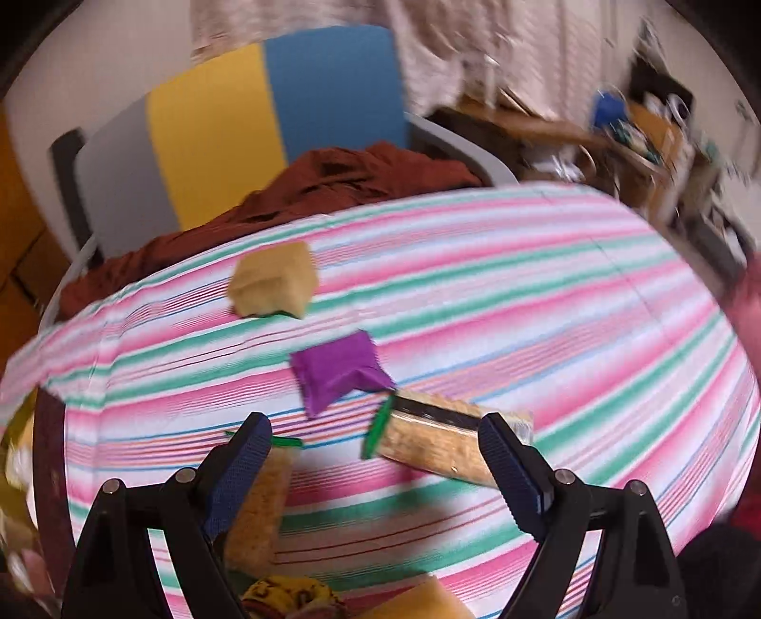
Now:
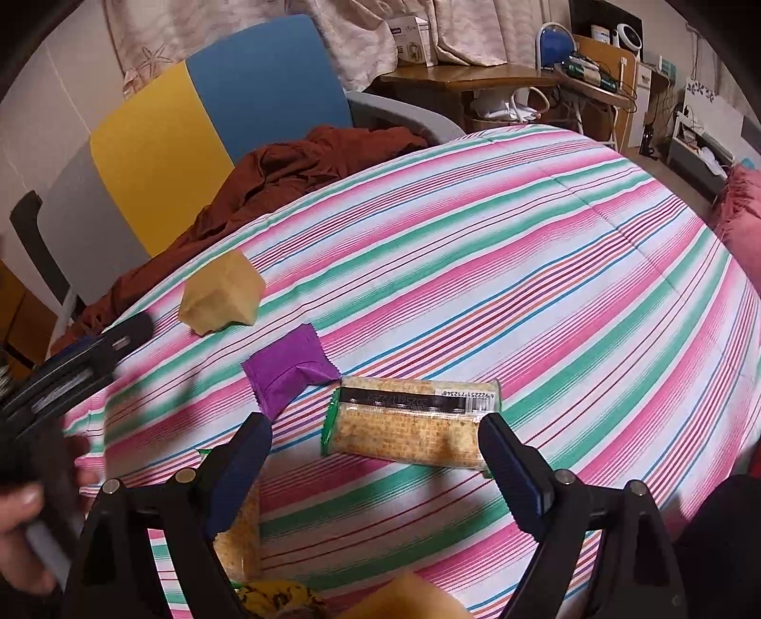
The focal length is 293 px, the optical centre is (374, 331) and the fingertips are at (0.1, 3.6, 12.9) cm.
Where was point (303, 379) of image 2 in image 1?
[356, 381]
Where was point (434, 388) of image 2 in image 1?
[481, 411]
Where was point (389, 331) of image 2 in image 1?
[441, 353]
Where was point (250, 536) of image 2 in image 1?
[272, 529]
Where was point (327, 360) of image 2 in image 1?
[381, 368]
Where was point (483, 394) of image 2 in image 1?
[523, 423]
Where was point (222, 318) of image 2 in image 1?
[273, 304]
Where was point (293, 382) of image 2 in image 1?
[345, 382]
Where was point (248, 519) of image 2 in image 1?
[278, 511]
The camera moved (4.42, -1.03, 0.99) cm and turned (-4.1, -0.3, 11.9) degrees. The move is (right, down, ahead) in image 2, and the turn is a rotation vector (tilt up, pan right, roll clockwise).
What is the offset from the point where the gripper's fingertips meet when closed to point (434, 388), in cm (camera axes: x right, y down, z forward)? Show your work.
Same point in image 1: (481, 411)
Lens distortion: too large to triangulate
Depth by eye ≈ 17.0 cm
Right of the camera ≈ 3.6 cm
Down from the camera ≈ 3.4 cm
Offset = (right, down, depth) - fingertips = (3.6, 3.4, 17.0) - (0.1, 3.6, 12.9) = (3.5, -0.2, 4.1) cm
Between the fingers? no
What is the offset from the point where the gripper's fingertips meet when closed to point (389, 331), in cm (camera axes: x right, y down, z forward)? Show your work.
Same point in image 1: (441, 353)
Lens distortion: small
With the camera's turn undone = (441, 353) rotated by (4.1, 0.3, -11.9) degrees = (443, 318)
Disparity in x = 443 - 389 = 54 px
Pixels from centre = 443 - 374 = 69 px
Depth = (focal length · move right - pixels from centre · move ahead) / disparity = (293 · 4.42 - 69 · 0.99) / 54 = (1295.06 - 68.31) / 54 = 1226.75 / 54 = 22.7 cm
Right of the camera = (x - centre x) · depth / focal length = (389 - 374) · 22.7 / 293 = 1.2 cm
Down from the camera = (y - centre y) · depth / focal length = (331 - 331) · 22.7 / 293 = 0.0 cm
Offset = (right, down, depth) - fingertips = (1.2, 0.0, 22.7) - (0.1, 3.6, 12.9) = (1.1, -3.6, 9.8) cm
Between the fingers? no
